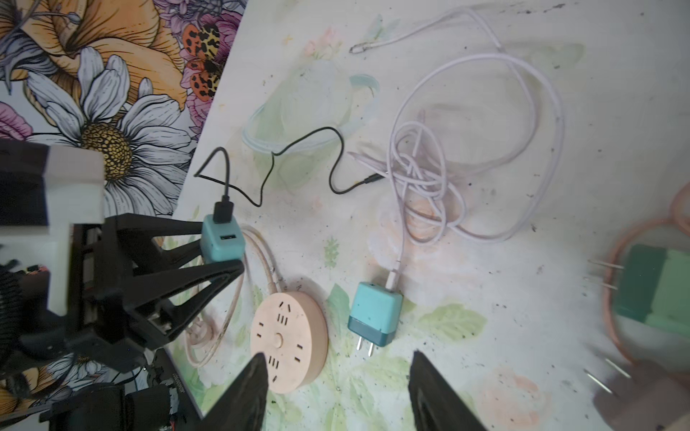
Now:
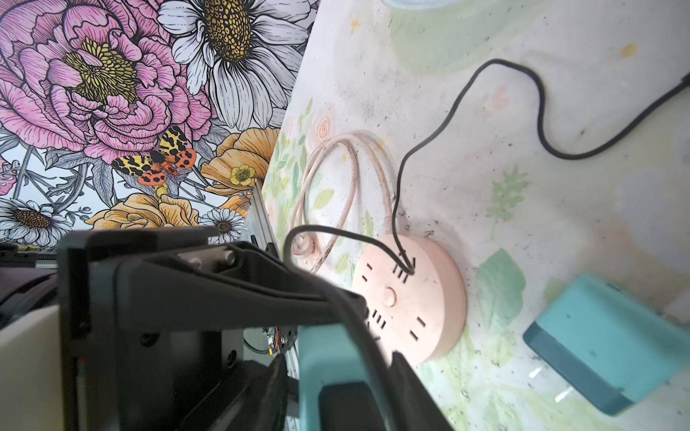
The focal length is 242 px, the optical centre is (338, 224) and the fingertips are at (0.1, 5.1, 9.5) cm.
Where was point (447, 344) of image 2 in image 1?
[320, 357]
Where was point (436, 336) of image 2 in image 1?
[309, 351]
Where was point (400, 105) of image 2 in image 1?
[268, 208]
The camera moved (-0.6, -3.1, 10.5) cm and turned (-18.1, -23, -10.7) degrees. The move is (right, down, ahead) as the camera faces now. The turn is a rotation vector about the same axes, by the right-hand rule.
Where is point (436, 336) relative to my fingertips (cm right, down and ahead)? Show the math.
Same point in image 1: (309, 351)
Lens distortion: small
Corrected for the turn = (309, 351) rotated by (18.1, 23, 10.7) degrees = (392, 268)
Parallax in y = 268 - 336 = -68 px
Pixels from centre = 268 - 224 = 44 px
Depth = (focal length * move down - pixels from centre * move ahead) / parallax = (242 * (-3.1) - 44 * 10.5) / (-68) = (-750.2 - 462) / (-68) = -1212.2 / (-68) = 17.8 cm
Right of the camera ~ 7.3 cm
Down from the camera ~ 7.7 cm
Offset = (right, down, depth) - fingertips = (7.3, 7.7, 17.8) - (0.1, 5.1, 9.5) = (7.2, 2.6, 8.3) cm
Between the fingers? no
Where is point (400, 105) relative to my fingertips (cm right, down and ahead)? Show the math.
Same point in image 1: (268, 208)
Lens distortion: small
Corrected for the turn = (268, 208) rotated by (18.1, 23, 10.7) degrees = (378, 124)
Parallax in x = 378 - 400 = -22 px
Pixels from centre = 378 - 338 = 40 px
Depth = (focal length * move right - pixels from centre * move ahead) / parallax = (242 * (-0.6) - 40 * 10.5) / (-22) = (-145.2 - 420) / (-22) = -565.2 / (-22) = 25.7 cm
Right of the camera ~ 6.6 cm
Down from the camera ~ -11.8 cm
Offset = (right, down, depth) - fingertips = (6.6, -11.8, 25.7) - (0.1, 5.1, 9.5) = (6.5, -16.9, 16.2) cm
Between the fingers? no
